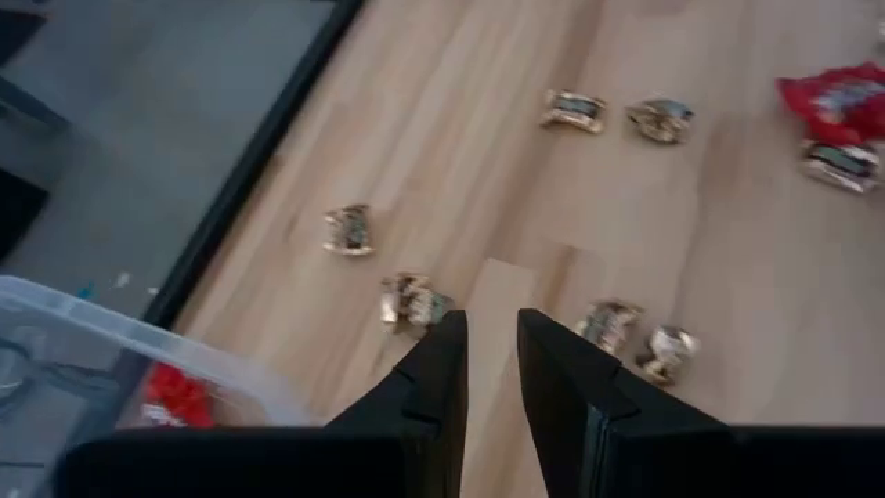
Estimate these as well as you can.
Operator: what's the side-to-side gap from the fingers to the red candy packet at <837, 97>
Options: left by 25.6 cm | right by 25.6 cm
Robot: right by 25.6 cm
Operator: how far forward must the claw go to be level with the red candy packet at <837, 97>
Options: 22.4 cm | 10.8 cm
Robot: 22.4 cm
